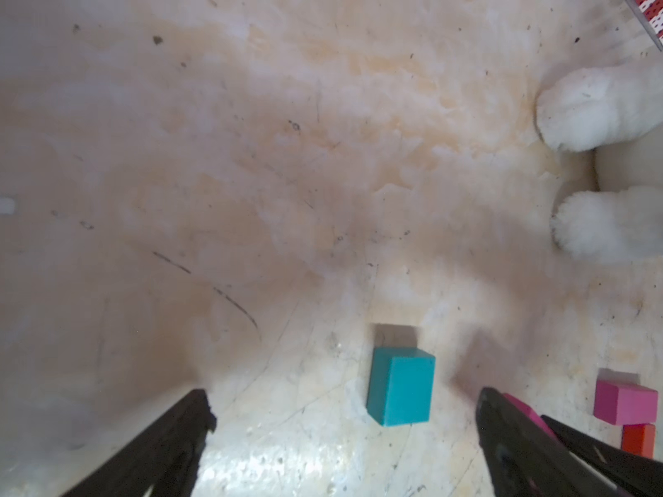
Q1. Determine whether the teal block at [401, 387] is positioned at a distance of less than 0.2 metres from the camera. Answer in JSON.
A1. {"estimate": true}

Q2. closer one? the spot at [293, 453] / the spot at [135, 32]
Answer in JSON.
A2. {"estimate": "spot at [135, 32]"}

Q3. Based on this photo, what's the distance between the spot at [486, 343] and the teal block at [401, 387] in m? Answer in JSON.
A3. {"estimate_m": 0.081}

